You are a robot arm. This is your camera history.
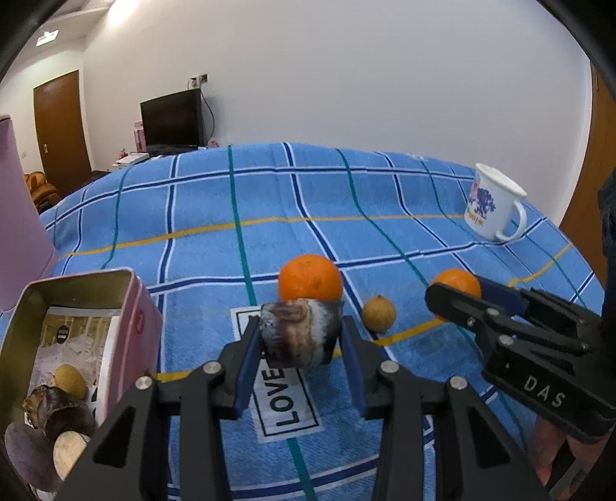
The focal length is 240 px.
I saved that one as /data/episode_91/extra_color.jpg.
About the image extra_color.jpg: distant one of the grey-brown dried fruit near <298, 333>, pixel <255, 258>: pixel <255, 258>
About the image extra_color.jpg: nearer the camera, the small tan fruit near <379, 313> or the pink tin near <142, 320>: pink tin
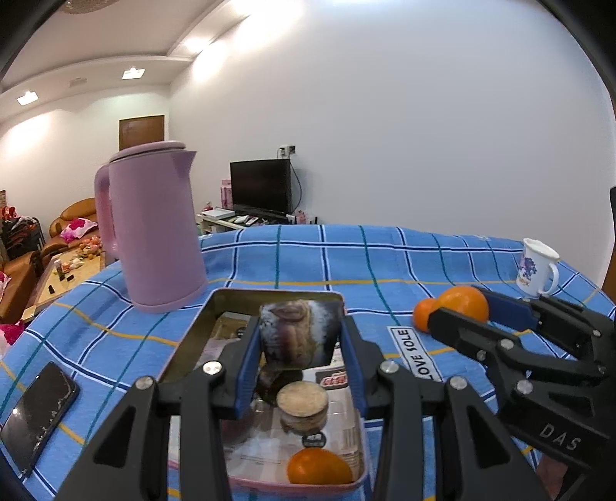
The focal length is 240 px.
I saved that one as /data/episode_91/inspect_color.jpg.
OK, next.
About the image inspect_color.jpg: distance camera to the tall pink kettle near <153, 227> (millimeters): 256
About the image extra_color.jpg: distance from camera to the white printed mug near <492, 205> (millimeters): 252
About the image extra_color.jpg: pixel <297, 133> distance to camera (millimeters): 1251
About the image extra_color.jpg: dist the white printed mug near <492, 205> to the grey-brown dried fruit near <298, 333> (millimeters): 336
